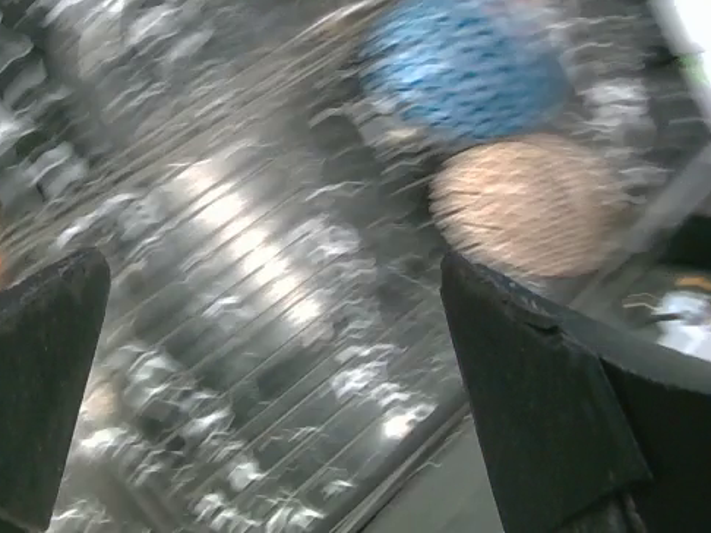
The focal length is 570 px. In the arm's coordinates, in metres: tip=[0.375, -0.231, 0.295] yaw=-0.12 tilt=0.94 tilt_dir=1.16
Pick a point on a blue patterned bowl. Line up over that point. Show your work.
Blue patterned bowl: pixel (460, 63)
Where the gripper would land: (134, 218)
Offset right in the picture ~ 0.204 m
Offset up in the picture ~ 0.110 m
Picture right, in the arm's axes = (cos(yaw), sin(yaw)) = (cos(-0.12), sin(-0.12)) = (0.993, -0.120)
Picture up, in the arm's axes = (-sin(yaw), cos(yaw)) = (0.120, 0.993)
Move = offset right * picture right + offset up * picture up = 0.204 * (0.993, -0.120) + 0.110 * (0.120, 0.993) = (0.216, 0.085) m
New position = tip + move = (0.375, -0.231) + (0.216, 0.085) = (0.591, -0.146) m
Length of the move = sqrt(0.216**2 + 0.085**2) = 0.232 m
Already lined up (within 0.02 m)? 0.232 >= 0.02, so no
